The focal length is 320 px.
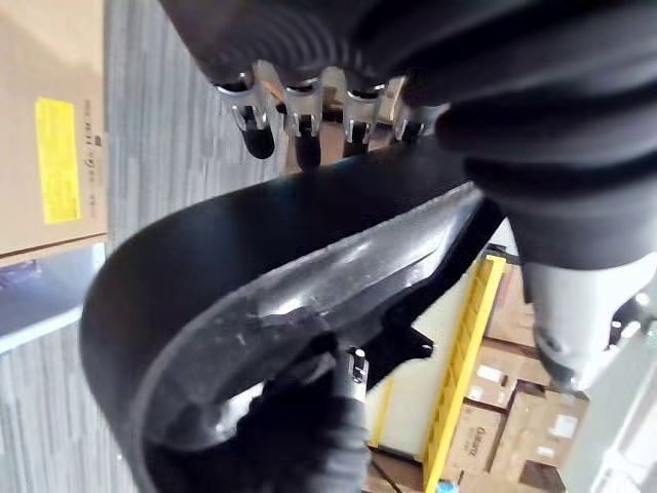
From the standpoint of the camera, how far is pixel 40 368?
30.62 inches

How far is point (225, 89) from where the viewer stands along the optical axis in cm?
11.6

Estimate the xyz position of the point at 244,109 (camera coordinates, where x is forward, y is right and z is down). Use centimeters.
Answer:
(14.7, -4.1, -7.1)

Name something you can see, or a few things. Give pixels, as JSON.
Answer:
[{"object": "yellow label", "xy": [60, 159]}]

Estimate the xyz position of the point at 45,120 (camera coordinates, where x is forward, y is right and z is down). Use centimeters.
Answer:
(25.3, -23.0, -11.5)

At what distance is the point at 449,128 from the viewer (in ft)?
0.220

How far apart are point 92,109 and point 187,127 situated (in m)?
0.866

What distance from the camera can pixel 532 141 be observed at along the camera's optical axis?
57 mm

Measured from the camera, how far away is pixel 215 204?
117 mm

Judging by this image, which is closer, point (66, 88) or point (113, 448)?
point (66, 88)

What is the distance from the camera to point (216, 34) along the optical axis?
68 mm

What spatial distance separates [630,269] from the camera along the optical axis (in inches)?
3.29

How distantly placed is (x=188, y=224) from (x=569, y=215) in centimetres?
10.9

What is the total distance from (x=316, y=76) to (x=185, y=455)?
19.8 cm

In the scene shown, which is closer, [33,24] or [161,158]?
[33,24]

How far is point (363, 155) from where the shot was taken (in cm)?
15.2

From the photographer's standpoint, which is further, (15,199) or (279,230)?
(15,199)

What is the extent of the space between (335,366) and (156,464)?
10.0cm
